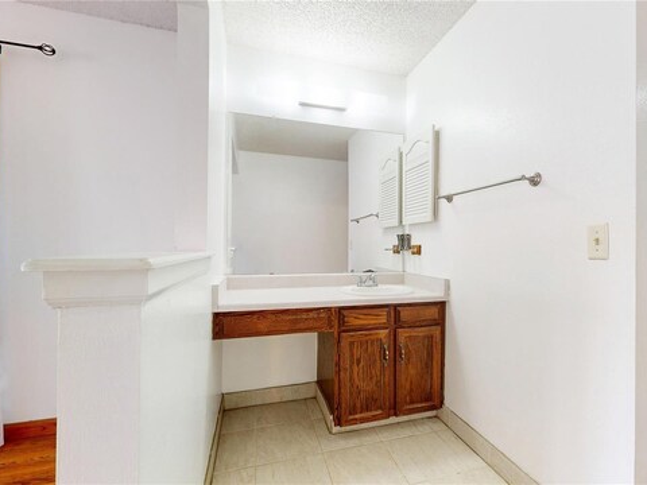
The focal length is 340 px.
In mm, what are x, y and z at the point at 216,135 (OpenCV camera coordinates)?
(-520, -532, 1748)

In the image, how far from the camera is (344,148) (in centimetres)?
239

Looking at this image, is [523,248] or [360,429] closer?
[523,248]

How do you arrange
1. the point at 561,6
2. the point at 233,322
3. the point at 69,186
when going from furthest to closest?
the point at 69,186
the point at 233,322
the point at 561,6

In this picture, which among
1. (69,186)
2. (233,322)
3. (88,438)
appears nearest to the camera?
(88,438)

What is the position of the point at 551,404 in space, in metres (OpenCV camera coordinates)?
(0.90, 0.64, 1.25)

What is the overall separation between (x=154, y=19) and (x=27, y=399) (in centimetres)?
224

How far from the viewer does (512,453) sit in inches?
56.2

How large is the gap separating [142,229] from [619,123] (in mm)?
2329

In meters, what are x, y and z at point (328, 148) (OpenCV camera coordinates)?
(0.05, -0.65, 2.36)

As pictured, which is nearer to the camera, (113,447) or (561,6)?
(113,447)

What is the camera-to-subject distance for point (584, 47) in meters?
1.12

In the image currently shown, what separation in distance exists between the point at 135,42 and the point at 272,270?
1578 millimetres

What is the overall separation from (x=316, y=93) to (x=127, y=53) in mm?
1121

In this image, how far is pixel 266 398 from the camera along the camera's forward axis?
7.49 feet

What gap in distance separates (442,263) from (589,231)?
94 cm

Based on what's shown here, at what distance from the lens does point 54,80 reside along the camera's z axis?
2.04m

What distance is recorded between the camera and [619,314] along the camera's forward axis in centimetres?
99

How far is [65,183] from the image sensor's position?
2.06 meters

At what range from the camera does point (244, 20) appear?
6.51 ft

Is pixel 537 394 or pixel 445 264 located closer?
pixel 537 394

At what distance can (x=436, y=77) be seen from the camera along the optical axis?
6.80 feet

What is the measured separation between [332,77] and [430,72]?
0.67m
